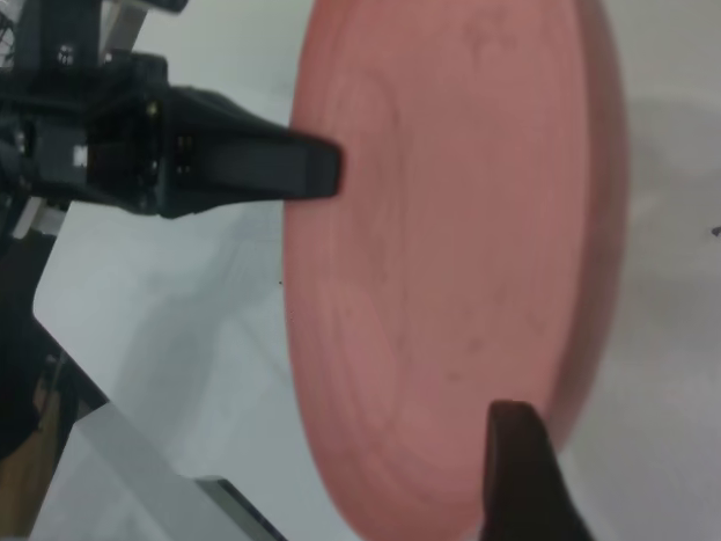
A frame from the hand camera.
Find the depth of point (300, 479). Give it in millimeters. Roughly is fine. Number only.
446
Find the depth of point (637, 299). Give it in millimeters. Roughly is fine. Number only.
326
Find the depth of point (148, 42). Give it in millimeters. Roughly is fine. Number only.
833
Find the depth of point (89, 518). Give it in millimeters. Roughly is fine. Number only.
1475
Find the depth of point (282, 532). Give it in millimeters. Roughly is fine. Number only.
442
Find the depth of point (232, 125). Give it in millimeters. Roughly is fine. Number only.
297
